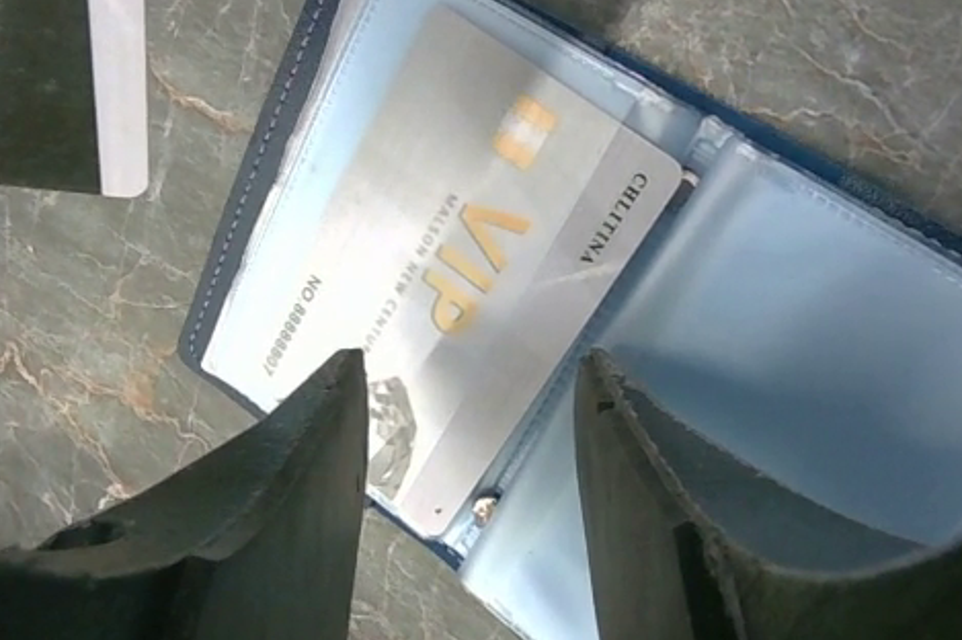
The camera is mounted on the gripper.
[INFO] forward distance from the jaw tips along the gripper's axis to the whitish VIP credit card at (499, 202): 25 millimetres
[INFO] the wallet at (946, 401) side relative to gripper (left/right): right
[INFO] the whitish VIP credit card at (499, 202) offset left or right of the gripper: right: 5 millimetres
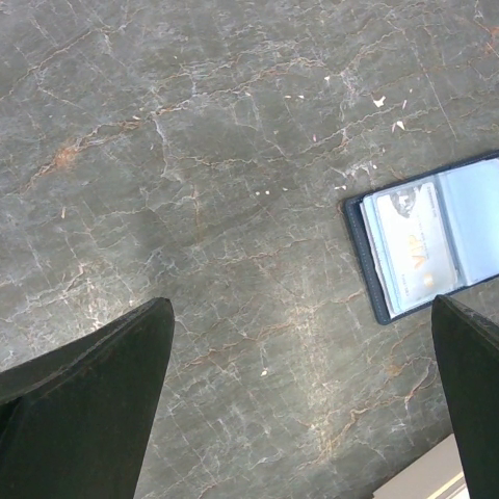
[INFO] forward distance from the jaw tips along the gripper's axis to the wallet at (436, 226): 164 millimetres
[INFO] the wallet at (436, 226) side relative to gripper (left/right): right
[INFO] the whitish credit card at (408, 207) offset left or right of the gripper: right: 82 millimetres
